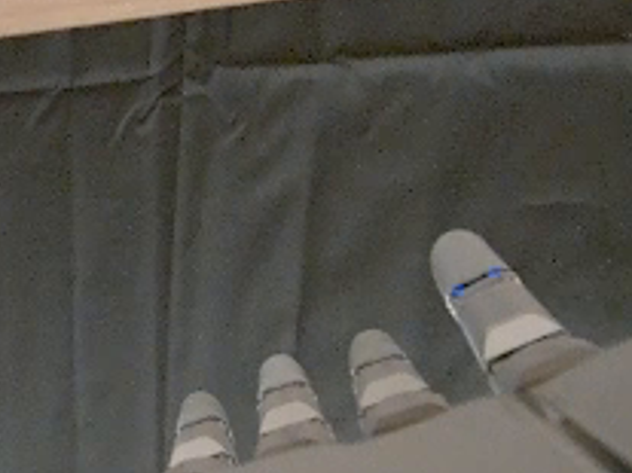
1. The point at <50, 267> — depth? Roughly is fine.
0.57 metres.
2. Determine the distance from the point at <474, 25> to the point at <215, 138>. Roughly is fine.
0.19 metres.
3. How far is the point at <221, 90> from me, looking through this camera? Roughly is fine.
0.55 metres.
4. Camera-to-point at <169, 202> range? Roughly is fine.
0.55 metres.
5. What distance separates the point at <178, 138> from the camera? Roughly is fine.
0.55 metres.
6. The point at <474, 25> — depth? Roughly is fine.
0.53 metres.
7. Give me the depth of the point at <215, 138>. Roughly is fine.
0.55 metres.
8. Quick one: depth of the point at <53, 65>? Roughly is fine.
0.57 metres.
